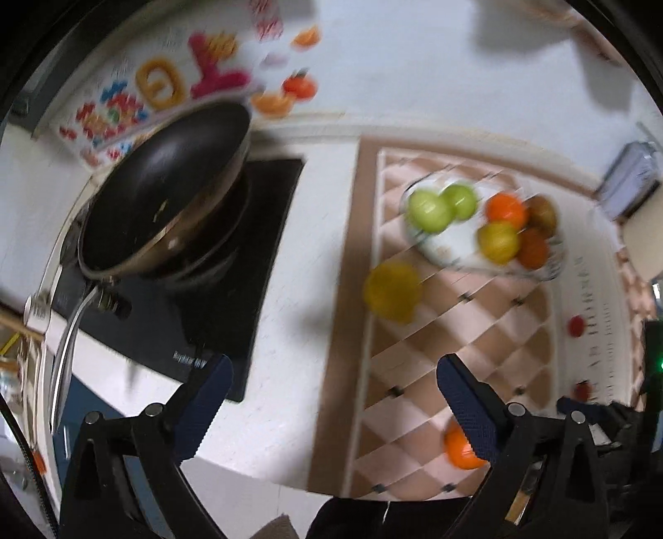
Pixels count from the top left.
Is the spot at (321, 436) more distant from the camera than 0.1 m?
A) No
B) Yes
B
